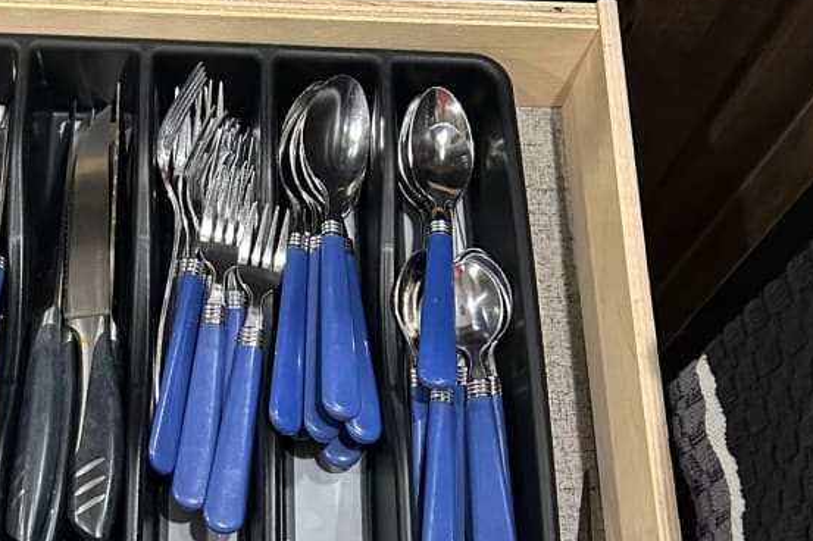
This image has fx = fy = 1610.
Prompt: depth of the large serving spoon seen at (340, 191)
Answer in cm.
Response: 79.0 cm

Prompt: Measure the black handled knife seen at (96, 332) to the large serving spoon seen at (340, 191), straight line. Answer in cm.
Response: 14.3 cm

